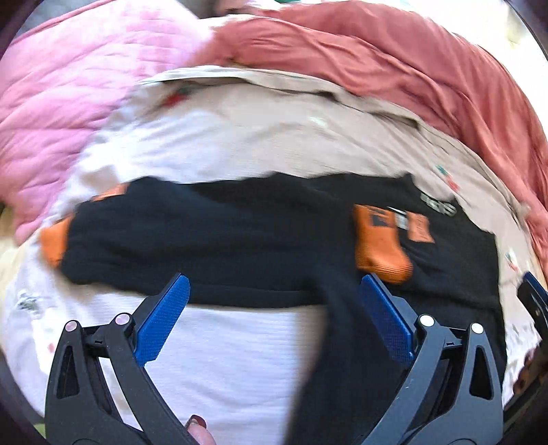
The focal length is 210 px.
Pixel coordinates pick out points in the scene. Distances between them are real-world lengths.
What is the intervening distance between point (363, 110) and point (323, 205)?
31.7 cm

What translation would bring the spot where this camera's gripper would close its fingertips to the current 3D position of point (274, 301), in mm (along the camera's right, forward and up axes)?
(1, 45, -37)

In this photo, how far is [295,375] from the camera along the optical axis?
0.14 m

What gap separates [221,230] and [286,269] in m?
0.07

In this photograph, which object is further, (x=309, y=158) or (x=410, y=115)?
(x=410, y=115)

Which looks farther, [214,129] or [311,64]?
[311,64]

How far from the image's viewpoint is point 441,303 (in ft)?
0.59

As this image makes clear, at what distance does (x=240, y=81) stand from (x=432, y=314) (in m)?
0.46

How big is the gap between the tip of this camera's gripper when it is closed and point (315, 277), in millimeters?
65

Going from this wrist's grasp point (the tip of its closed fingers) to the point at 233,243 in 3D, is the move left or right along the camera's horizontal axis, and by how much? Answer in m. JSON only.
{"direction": "left", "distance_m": 0.037}

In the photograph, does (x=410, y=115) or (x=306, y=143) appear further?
(x=410, y=115)

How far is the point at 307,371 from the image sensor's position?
5.73 inches

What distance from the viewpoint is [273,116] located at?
31.6 cm

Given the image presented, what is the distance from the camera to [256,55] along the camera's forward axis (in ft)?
1.34

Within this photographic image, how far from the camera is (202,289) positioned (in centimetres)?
16.9

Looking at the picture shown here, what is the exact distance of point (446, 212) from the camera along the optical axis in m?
0.27

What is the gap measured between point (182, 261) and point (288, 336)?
0.12 m

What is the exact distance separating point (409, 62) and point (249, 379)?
2.239 ft

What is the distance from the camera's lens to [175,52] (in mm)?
330

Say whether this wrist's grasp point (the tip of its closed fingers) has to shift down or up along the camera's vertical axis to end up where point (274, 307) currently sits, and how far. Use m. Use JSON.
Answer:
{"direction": "down", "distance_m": 0.044}

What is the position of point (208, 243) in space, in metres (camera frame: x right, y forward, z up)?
(-0.060, 0.187, -0.023)

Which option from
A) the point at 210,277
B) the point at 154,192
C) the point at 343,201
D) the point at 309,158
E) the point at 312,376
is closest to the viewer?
the point at 312,376

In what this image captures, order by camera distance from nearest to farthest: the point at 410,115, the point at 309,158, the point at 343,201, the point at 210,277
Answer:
the point at 210,277
the point at 343,201
the point at 309,158
the point at 410,115

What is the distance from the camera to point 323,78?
0.38 metres

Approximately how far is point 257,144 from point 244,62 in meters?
0.36

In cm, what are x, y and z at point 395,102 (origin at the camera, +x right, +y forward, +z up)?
(30.4, 40.2, 29.0)

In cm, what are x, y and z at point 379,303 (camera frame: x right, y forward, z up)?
(4.9, 8.4, -3.9)
